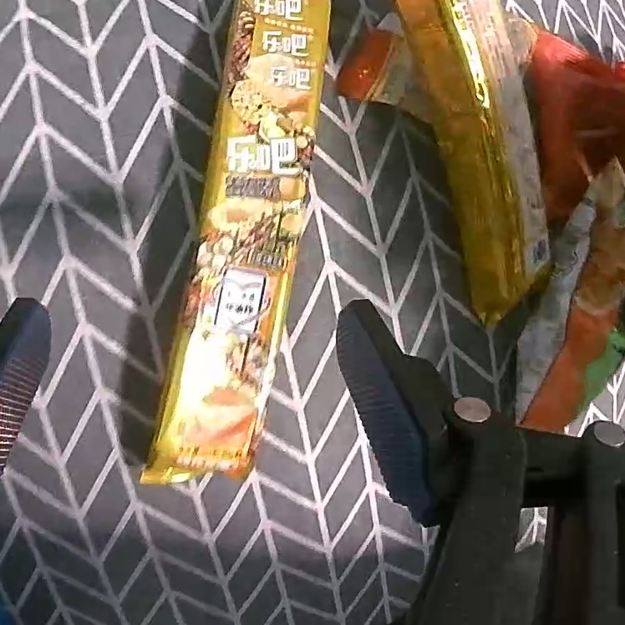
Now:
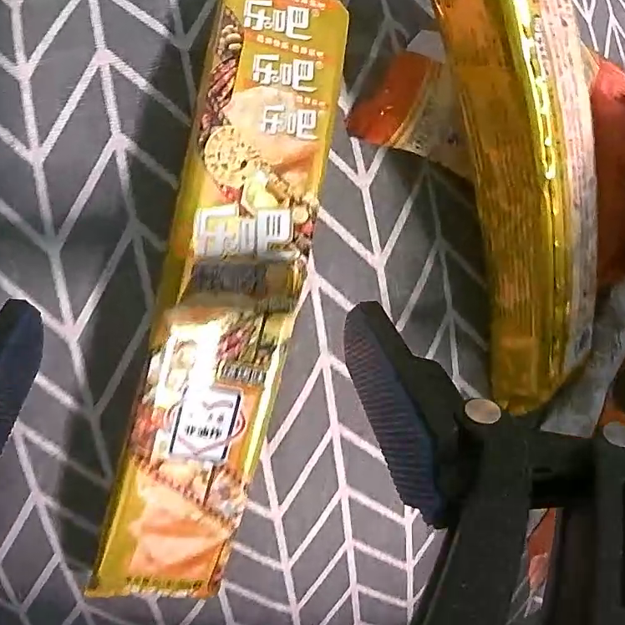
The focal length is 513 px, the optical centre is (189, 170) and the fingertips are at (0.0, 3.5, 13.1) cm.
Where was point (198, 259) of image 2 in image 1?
[230, 174]
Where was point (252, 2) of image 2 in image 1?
out of view
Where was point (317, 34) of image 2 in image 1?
[308, 17]
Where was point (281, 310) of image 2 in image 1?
[292, 211]
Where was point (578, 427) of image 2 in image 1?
[550, 332]
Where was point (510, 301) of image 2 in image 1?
[477, 227]
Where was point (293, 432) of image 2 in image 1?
[308, 328]
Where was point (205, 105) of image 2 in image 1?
[230, 67]
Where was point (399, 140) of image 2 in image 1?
[375, 94]
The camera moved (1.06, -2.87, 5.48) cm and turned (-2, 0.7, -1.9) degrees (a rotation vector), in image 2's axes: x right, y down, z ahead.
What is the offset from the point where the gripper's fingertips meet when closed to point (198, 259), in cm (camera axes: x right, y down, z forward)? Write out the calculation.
In image 1: (230, 174)
Lens distortion: small
Without the rotation = (230, 174) rotated by (2, -0.7, 1.9) degrees = (224, 157)
Shift in y = 157 − 259 = -102 px
Pixels from centre = 157 − 170 = -13 px
Depth = (focal length × move down − pixels from centre × move ahead) / shift = (513 × (-2.87) − (-13) × 5.48) / (-102) = (-1472.31 − (-71.24)) / (-102) = -1401.07 / (-102) = 13.7 cm
Right of the camera = (x − centre x) × depth / focal length = (198 − 189) × 13.7 / 513 = 0.2 cm
Down from the camera = (y − centre y) × depth / focal length = (259 − 170) × 13.7 / 513 = 2.4 cm
From the fingertips = (right, down, depth) − fingertips = (0.2, 2.4, 13.7) − (0.0, 3.5, 13.1) = (0.2, -1.1, 0.6) cm
Would closing now pinch that exact spot? maybe
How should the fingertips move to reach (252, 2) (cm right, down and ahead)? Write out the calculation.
In image 1: out of view, so can't triangulate
Depth by eye ≈ 14.6 cm
Right of the camera ≈ 1.9 cm
Down from the camera ≈ -5.0 cm
From the fingertips = (right, down, depth) − fingertips = (1.9, -5.0, 14.6) − (0.0, 3.5, 13.1) = (1.9, -8.5, 1.5) cm
Would closing now pinch that exact spot? no
